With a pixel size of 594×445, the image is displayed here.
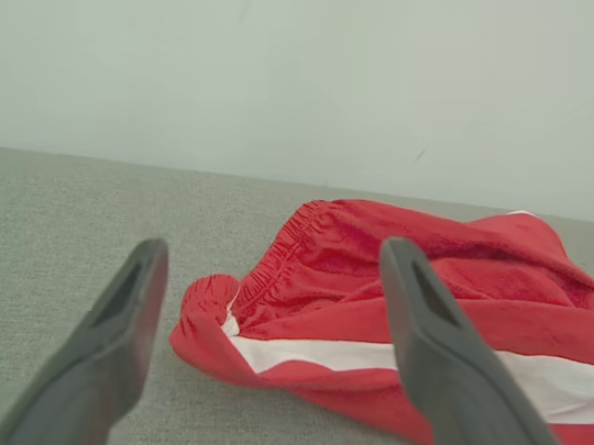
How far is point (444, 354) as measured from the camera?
0.08 m

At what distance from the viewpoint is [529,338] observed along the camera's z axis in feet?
0.95

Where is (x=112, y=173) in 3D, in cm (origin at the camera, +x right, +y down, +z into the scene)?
(-15.6, -4.1, 43.8)

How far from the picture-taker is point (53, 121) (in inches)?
23.77

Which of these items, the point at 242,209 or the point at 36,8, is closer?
the point at 242,209

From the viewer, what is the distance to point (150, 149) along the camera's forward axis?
0.64 meters

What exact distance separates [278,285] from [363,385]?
0.278 feet

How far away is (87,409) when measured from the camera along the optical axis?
0.234ft

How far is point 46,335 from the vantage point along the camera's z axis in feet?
0.88

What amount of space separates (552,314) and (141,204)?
281 mm

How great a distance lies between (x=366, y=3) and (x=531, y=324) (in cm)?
43.4

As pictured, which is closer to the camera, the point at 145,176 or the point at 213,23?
the point at 145,176

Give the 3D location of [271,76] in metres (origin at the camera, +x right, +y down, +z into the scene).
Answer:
(-0.033, -0.171, 0.621)

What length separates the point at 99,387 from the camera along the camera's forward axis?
7.5cm

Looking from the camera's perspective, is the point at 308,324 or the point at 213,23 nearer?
the point at 308,324

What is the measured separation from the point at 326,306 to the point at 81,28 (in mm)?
442

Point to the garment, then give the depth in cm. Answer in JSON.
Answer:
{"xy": [532, 312], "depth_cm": 29.0}

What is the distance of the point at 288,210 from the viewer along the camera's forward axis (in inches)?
17.33
